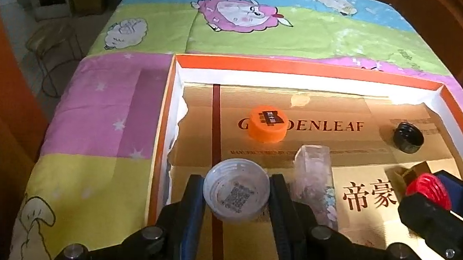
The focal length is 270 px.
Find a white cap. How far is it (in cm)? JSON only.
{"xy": [237, 194], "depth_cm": 11.5}
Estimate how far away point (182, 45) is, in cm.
27.8
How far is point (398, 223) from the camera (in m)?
0.159
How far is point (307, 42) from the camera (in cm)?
31.2
